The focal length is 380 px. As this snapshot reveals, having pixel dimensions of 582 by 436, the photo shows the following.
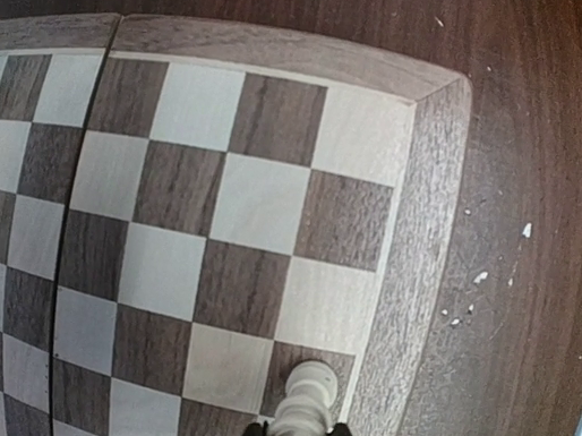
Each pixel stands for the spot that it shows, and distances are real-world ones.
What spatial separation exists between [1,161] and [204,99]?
9.6 cm

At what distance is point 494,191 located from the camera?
6.05 inches

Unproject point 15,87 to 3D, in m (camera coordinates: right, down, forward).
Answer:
(-0.122, -0.060, 0.133)

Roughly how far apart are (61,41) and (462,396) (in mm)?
240

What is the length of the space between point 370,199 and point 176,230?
0.225ft

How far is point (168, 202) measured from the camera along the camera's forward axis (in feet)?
0.427

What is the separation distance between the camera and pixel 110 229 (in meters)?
0.130

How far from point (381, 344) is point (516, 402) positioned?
0.094 meters

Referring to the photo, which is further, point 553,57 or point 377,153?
point 553,57

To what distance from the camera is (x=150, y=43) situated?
0.132m

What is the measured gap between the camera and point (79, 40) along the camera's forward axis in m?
0.133

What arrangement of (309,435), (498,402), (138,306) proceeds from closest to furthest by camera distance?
(309,435) < (138,306) < (498,402)

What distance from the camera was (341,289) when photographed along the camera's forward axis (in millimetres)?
129

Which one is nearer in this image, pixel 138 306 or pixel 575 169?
pixel 138 306

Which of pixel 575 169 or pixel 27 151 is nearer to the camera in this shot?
pixel 27 151

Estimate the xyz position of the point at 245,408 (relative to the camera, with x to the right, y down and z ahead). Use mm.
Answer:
(-17, 70, 128)

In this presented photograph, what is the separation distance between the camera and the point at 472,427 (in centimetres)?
15.0

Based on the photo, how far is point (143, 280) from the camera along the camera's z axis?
129 mm

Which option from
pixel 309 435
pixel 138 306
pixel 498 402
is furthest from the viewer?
pixel 498 402

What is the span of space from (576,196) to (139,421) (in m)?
0.224

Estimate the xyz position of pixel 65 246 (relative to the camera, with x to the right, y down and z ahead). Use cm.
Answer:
(-8.8, 1.0, 13.0)

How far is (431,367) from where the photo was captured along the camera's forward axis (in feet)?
0.497
